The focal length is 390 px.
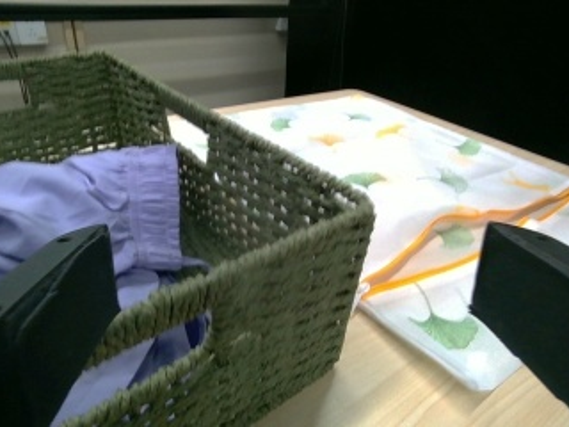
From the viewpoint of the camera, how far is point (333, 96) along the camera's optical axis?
0.736 m

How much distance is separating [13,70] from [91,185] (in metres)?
0.219

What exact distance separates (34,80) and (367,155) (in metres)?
0.402

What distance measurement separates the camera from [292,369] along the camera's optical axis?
0.211 metres

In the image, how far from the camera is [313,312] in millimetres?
196

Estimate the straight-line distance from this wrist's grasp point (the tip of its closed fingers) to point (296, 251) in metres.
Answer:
0.041

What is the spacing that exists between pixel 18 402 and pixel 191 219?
0.949 ft

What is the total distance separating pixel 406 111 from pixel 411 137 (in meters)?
0.144

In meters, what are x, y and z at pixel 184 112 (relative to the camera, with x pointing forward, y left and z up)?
(0.292, 0.078, 0.077)

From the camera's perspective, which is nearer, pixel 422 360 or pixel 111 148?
pixel 422 360

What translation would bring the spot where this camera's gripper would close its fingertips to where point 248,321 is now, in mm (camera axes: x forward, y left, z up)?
(50, 16, -38)

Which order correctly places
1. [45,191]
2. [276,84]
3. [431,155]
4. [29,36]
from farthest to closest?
[276,84], [29,36], [431,155], [45,191]

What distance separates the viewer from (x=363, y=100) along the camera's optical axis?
72.6 centimetres

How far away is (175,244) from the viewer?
261mm

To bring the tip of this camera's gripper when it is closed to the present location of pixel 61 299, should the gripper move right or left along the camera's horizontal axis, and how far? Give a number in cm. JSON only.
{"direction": "left", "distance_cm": 4.0}

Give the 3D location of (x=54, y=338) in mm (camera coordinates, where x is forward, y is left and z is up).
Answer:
(63, 39, -21)

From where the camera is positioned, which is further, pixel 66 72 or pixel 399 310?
pixel 66 72

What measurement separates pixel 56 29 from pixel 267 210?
1.345 m

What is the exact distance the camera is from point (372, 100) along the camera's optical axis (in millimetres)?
731

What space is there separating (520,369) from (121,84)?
1.382 feet

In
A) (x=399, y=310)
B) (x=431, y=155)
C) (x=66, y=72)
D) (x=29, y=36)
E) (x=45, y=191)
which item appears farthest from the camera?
(x=29, y=36)

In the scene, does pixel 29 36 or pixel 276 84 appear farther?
pixel 276 84

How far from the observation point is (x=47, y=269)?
0.063 metres

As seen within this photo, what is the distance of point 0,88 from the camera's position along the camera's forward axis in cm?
117.1

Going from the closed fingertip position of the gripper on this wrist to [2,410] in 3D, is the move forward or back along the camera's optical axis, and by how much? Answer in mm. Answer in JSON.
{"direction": "back", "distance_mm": 60}

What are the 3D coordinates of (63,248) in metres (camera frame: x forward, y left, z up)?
(0.071, 0.042, -0.007)

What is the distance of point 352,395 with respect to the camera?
9.16 inches
